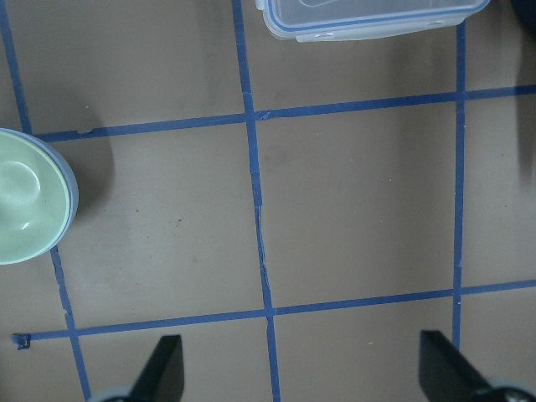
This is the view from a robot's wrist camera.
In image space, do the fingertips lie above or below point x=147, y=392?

Above.

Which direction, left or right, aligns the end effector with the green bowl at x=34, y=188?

Left.

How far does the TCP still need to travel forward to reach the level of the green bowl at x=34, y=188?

10.6 inches.

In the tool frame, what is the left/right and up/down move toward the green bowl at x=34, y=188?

Left: 10.7 inches, then up: 1.8 inches.

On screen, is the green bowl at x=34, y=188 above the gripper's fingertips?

Yes.

